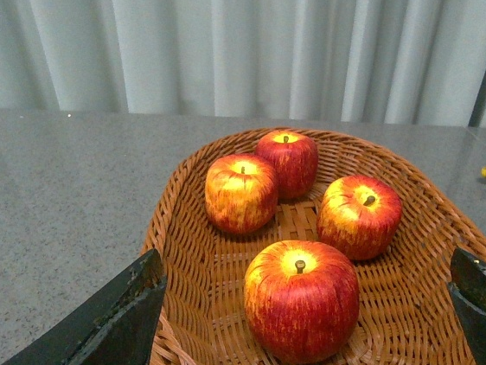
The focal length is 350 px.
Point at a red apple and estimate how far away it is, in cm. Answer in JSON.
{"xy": [291, 150], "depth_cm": 34.4}
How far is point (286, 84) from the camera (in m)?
0.654
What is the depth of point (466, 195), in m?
0.431
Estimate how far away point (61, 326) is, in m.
0.067
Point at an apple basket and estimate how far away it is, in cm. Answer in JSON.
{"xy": [406, 340], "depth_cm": 23.4}
